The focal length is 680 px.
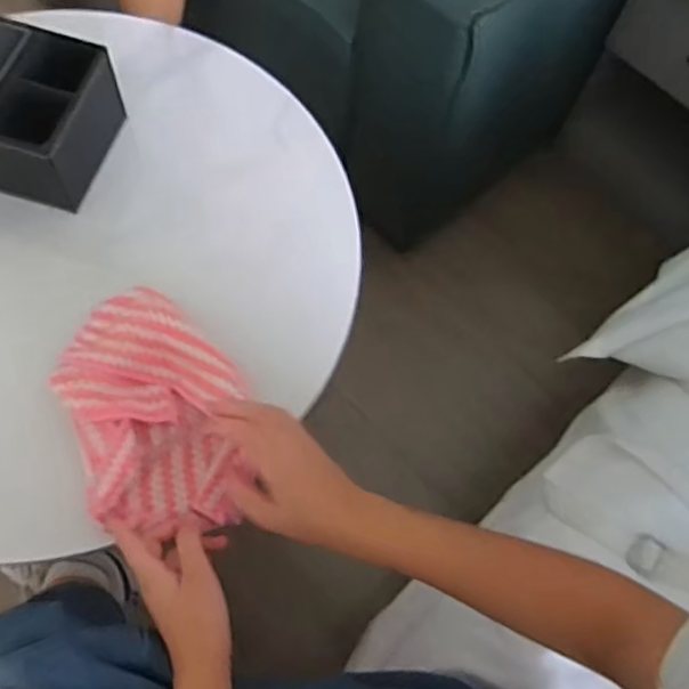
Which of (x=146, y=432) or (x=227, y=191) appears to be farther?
(x=227, y=191)

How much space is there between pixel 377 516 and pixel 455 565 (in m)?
0.06

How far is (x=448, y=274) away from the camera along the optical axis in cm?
127.0

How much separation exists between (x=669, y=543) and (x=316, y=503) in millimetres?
315

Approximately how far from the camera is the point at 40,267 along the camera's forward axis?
2.418 ft

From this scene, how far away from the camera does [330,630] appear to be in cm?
99.1

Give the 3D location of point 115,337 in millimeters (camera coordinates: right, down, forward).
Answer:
(-192, -6, 574)

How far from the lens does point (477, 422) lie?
1.16 meters

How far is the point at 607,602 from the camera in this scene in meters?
0.41

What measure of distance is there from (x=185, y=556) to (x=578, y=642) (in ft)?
0.89

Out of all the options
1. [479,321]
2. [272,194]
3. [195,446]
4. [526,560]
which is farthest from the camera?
[479,321]

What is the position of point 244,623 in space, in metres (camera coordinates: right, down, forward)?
(-0.148, 0.414, 1.015)

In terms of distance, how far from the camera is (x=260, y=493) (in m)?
0.50

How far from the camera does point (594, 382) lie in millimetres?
1126

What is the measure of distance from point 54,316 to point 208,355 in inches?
10.66

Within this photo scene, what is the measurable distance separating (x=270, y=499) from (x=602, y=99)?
0.96 m

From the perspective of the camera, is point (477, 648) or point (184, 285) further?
point (184, 285)

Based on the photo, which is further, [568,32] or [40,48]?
[568,32]

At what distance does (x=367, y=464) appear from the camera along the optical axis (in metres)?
1.16

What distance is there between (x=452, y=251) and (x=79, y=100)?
807mm

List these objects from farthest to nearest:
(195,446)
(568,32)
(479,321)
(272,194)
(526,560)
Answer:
(479,321), (568,32), (272,194), (195,446), (526,560)

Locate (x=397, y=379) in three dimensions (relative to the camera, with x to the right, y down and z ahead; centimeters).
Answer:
(9.3, 6.1, 120.4)

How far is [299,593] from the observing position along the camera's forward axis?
101.4cm
